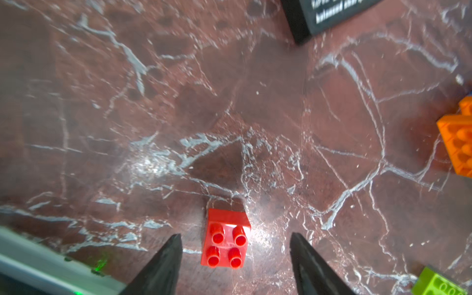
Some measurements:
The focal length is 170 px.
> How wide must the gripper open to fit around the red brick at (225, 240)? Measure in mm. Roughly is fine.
30 millimetres
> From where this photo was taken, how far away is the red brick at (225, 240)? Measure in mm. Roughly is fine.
115 millimetres
